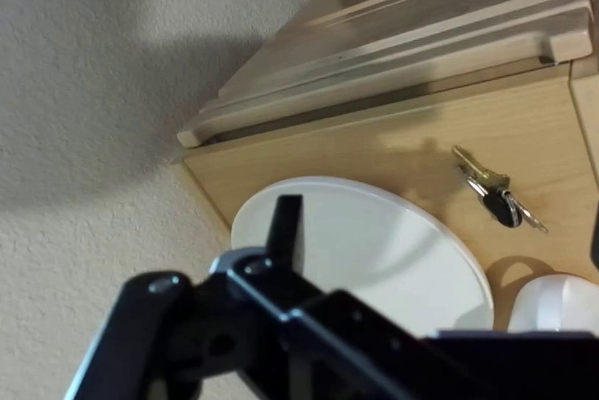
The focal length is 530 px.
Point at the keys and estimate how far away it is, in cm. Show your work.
Position in the image: (499, 193)
Edge pixels: (481, 202), (509, 182)
Apparent size = √((509 − 481)² + (202 − 182)²) = 34 px
True size ≈ 2.6 cm
Distance from the camera = focal length × true size / apparent size = 530 × 2.6 / 34 = 40.5 cm
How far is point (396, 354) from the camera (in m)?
0.083
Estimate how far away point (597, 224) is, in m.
0.159
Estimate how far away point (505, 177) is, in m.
0.398
